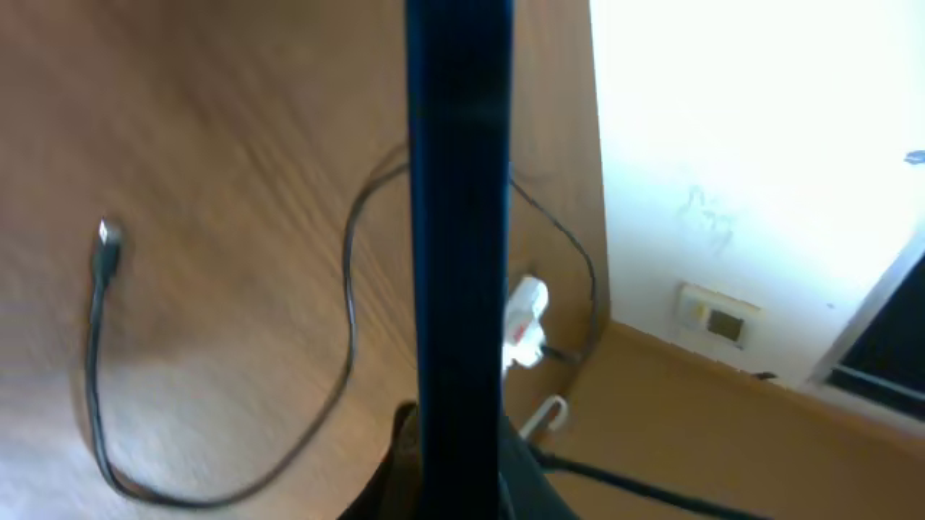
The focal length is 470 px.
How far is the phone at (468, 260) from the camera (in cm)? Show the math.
Real span ≈ 1.1 cm
Opposite edges: (414, 260), (506, 260)
Span in the image = 506 - 414 = 92 px
Depth = focal length * real span / span in the image = 470 * 1.1 / 92 = 5.6 cm
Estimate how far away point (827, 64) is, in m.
0.426
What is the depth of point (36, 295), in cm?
21.6
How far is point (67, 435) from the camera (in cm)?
24.5
